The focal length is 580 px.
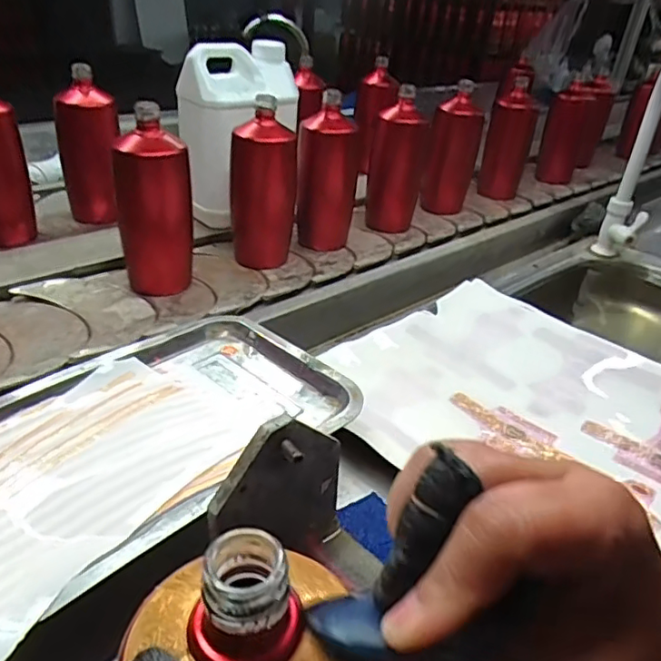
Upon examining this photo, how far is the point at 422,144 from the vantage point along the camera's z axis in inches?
40.71

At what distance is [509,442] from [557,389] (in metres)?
0.108

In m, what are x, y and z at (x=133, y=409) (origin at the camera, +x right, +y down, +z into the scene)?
(-0.159, 0.063, 0.467)

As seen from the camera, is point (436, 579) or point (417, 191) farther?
point (417, 191)

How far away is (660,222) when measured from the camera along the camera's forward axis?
5.608 ft

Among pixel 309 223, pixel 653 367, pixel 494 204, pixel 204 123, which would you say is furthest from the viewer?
pixel 494 204

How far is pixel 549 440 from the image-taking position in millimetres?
528

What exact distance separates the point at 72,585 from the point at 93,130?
675mm

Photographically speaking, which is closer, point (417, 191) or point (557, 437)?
point (557, 437)

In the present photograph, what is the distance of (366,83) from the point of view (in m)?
1.136

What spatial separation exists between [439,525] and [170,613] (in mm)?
91

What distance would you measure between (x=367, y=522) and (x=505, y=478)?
28.1 cm

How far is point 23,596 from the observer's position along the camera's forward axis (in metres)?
0.315

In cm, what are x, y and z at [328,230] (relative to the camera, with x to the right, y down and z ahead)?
(-0.3, -15.2, 87.8)

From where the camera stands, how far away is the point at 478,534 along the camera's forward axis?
0.162 metres

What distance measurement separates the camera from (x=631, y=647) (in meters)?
0.171

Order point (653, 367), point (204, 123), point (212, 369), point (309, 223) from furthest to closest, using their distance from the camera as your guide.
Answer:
point (309, 223) > point (204, 123) > point (653, 367) > point (212, 369)

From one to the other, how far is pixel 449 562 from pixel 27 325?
58.5 centimetres

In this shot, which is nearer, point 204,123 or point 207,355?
point 207,355

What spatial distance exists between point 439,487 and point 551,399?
44.7 centimetres

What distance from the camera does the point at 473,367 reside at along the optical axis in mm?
631

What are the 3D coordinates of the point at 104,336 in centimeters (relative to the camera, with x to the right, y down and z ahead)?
(-23.4, 0.6, 60.2)

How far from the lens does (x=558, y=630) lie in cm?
17.2
